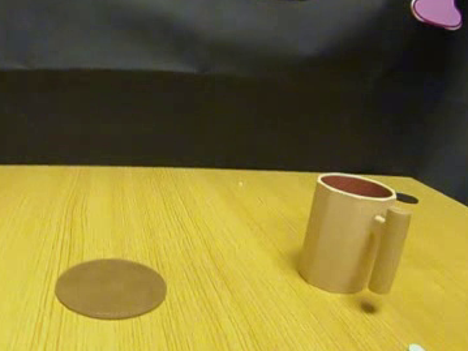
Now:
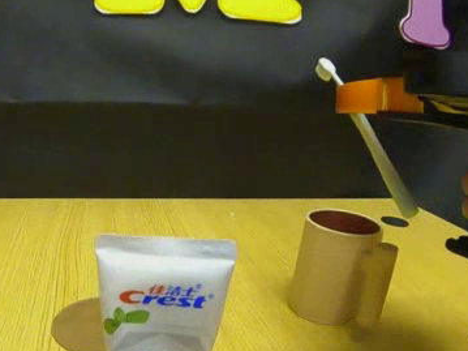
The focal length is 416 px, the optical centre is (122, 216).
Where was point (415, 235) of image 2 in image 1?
[425, 212]
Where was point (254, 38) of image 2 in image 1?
[265, 10]
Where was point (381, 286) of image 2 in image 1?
[392, 258]
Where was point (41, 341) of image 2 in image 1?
[43, 302]
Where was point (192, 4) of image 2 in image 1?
out of view
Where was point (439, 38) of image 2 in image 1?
[452, 19]
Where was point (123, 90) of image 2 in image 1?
[132, 59]
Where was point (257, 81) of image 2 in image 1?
[268, 53]
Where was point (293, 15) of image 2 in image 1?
out of view
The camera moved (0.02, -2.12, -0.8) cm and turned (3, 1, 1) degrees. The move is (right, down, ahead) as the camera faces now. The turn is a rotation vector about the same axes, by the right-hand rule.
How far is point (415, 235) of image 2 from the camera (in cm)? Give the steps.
Same point in image 1: (425, 212)
Lens distortion: too large to triangulate
Estimated depth ≈ 54.9 cm
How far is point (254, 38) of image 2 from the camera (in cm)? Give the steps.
Same point in image 1: (265, 10)
Lens distortion: too large to triangulate
Estimated depth ≈ 58.8 cm
